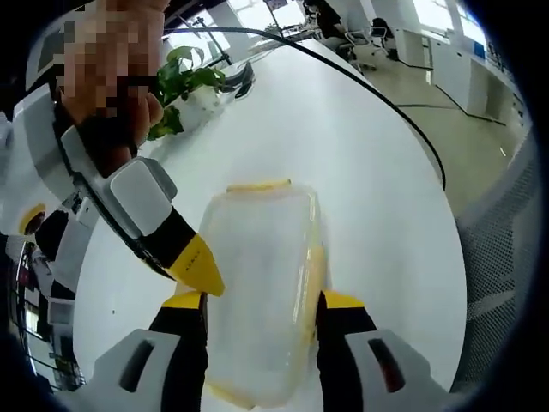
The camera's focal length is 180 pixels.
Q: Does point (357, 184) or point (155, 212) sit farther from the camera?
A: point (357, 184)
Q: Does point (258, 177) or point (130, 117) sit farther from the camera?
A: point (258, 177)
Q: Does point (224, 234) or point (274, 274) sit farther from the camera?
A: point (224, 234)
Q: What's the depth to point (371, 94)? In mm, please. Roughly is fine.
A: 283 millimetres
